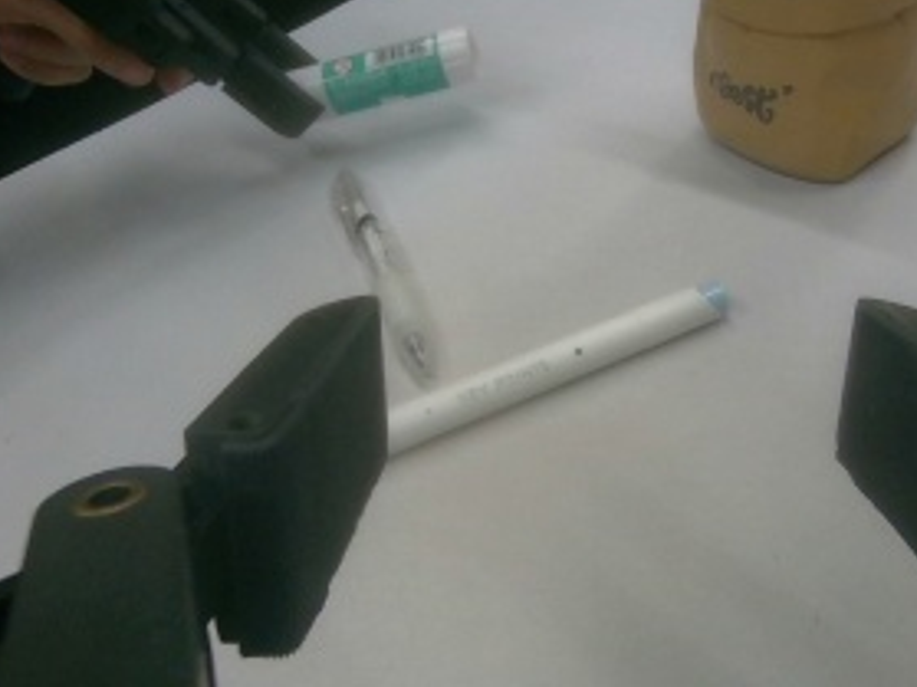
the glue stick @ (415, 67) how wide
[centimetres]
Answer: roughly 2.5 cm
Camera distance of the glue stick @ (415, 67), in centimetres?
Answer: That's 32.4 cm.
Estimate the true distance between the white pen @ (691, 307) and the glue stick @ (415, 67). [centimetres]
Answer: Straight line: 18.4 cm.
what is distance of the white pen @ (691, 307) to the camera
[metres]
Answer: 0.217 m.
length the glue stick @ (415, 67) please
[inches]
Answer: 3.1 in or so.
